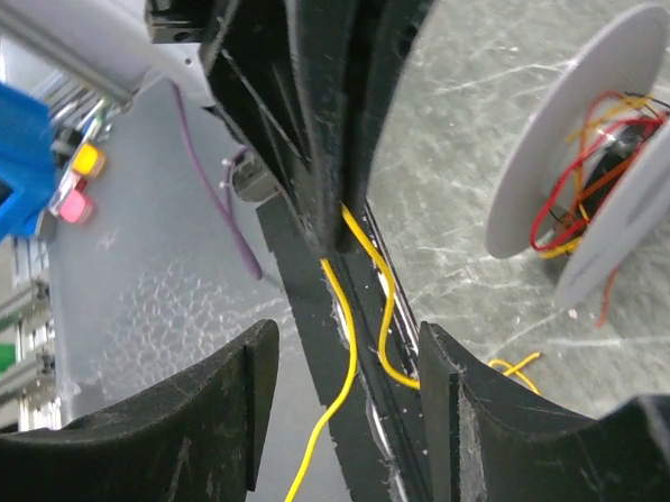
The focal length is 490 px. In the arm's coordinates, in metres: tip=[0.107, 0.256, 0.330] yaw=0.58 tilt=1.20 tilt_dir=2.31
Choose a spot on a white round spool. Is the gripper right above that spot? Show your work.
White round spool: pixel (617, 64)
Spot straight below the gripper: (506, 387)
Offset right in the picture ≈ 0.109 m
Offset up in the picture ≈ 0.187 m
Picture right, in the arm's axes = (cos(yaw), sin(yaw)) = (cos(0.58), sin(0.58)) = (0.836, 0.548)
Picture up, in the arm's axes = (-sin(yaw), cos(yaw)) = (-0.548, 0.836)
Move = offset right × picture right + offset up × picture up = 0.109 × (0.836, 0.548) + 0.187 × (-0.548, 0.836) = (-0.011, 0.216) m
Goal = tip + move = (0.107, 0.256) + (-0.011, 0.216) = (0.096, 0.472) m
Length of the move = √((-0.011)² + 0.216²) = 0.216 m
Lined up (within 0.02 m)? 0.216 ≥ 0.02, so no
